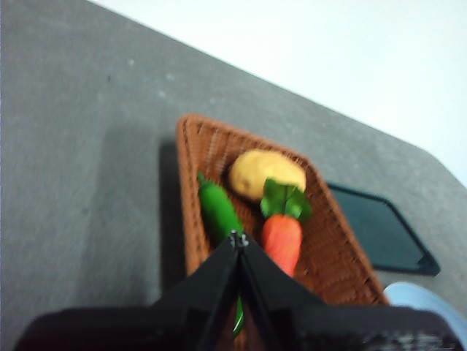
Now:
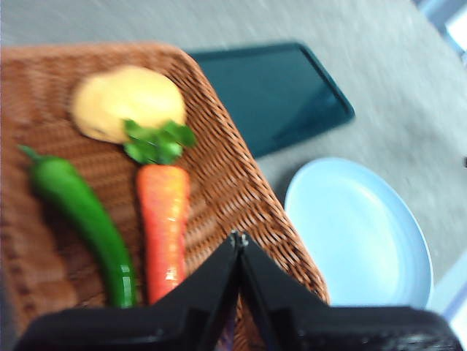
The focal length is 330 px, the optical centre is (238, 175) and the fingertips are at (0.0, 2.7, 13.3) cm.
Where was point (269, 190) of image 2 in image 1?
[370, 270]
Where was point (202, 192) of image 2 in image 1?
[306, 263]
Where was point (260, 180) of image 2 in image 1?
[362, 258]
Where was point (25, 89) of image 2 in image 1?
[205, 146]
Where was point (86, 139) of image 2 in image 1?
[231, 194]
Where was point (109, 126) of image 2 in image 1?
[255, 179]
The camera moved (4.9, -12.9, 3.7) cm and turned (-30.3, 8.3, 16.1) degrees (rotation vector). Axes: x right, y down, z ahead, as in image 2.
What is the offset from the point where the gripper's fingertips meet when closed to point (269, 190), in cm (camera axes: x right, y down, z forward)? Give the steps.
Same point in image 1: (370, 270)
Lens distortion: small
With the camera's turn undone = (370, 270) rotated by (30.3, -8.3, -16.1) degrees = (314, 60)
Parallax in y = 60 - 190 = -130 px
Pixels from centre = 60 - 175 = -115 px
Depth = (focal length * move down - pixels from centre * move ahead) / parallax = (330 * (-12.9) - (-115) * 3.7) / (-130) = (-4257 - (-425.5)) / (-130) = -3831.5 / (-130) = 29.5 cm
Right of the camera = (x - centre x) * depth / focal length = (269 - 238) * 29.5 / 330 = 2.8 cm
Down from the camera = (y - centre y) * depth / focal length = (190 - 175) * 29.5 / 330 = 1.3 cm
From the fingertips = (right, down, depth) - fingertips = (2.8, 1.3, 29.5) - (0.0, 2.7, 13.3) = (2.8, -1.4, 16.2) cm
Would closing now pinch that exact spot? no
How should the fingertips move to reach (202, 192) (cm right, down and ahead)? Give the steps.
Same point in image 1: (306, 263)
Lens distortion: small
With the camera's turn undone = (306, 263) rotated by (30.3, -8.3, -16.1) degrees = (254, 71)
Parallax in y = 71 - 192 = -121 px
Pixels from centre = 71 - 175 = -104 px
Depth = (focal length * move down - pixels from centre * move ahead) / parallax = (330 * (-12.9) - (-104) * 3.7) / (-121) = (-4257 - (-384.8)) / (-121) = -3872.2 / (-121) = 32.0 cm
Right of the camera = (x - centre x) * depth / focal length = (202 - 238) * 32.0 / 330 = -3.5 cm
Down from the camera = (y - centre y) * depth / focal length = (192 - 175) * 32.0 / 330 = 1.6 cm
From the fingertips = (right, down, depth) - fingertips = (-3.5, 1.6, 32.0) - (0.0, 2.7, 13.3) = (-3.5, -1.1, 18.7) cm
Would closing now pinch that exact spot? no
